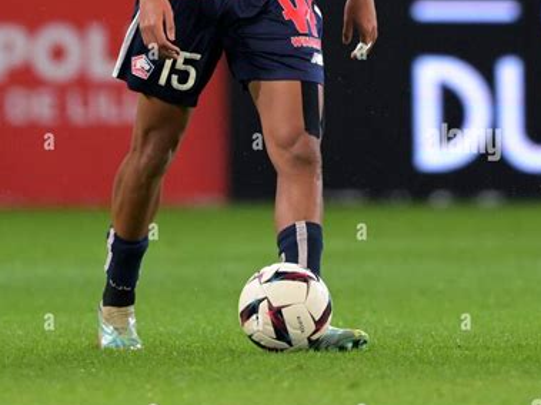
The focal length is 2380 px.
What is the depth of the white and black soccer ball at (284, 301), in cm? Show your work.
Edge pixels: (238, 306), (332, 306)
True size ≈ 30.5 cm
Size in the image = 332 − 238 = 94 px
Distance from the camera = focal length × true size / size in the image = 2380 × 30.5 / 94 = 772.2 cm
